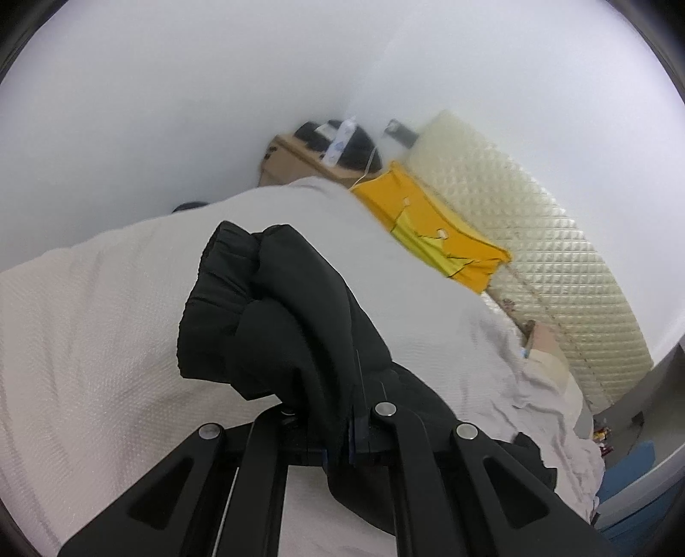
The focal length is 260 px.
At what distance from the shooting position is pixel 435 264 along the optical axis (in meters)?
0.82

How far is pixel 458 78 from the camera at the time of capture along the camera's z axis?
84.3cm

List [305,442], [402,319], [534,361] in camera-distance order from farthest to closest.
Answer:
[534,361] > [402,319] > [305,442]

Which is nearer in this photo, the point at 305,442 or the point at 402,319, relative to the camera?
the point at 305,442

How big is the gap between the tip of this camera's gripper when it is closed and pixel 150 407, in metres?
0.27

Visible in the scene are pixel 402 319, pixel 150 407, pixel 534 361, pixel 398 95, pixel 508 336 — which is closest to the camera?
pixel 150 407

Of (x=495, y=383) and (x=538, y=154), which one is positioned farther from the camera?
(x=538, y=154)

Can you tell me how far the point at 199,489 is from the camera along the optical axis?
0.04m

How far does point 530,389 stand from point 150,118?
4.536 feet

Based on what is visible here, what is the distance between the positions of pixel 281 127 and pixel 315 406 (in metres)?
1.21

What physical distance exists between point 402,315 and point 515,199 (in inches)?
31.54

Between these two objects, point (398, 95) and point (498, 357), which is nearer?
point (498, 357)

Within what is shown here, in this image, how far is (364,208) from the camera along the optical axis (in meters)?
0.82

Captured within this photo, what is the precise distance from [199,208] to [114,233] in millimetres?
194

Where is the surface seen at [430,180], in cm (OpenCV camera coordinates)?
(39.0, -46.9, 102.7)

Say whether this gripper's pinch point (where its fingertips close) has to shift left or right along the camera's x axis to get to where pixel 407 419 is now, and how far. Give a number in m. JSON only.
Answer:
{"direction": "right", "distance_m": 0.020}

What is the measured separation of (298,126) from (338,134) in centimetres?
30.8

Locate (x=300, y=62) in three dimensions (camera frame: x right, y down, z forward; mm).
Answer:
(-157, -895, 751)

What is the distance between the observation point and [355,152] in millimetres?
1085

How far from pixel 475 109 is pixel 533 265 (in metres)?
0.74

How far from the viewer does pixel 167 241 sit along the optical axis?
0.39m

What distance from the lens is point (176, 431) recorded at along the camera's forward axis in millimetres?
232

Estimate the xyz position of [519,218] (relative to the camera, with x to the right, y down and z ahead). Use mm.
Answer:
(742, -291, 885)

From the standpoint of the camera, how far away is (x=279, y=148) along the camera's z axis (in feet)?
3.21

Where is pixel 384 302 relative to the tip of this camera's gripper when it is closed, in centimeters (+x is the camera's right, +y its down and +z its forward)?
(9.3, -0.7, 41.3)

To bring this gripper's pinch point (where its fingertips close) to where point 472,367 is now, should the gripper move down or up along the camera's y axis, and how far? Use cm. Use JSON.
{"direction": "down", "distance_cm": 14.2}

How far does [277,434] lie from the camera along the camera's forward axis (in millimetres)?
68
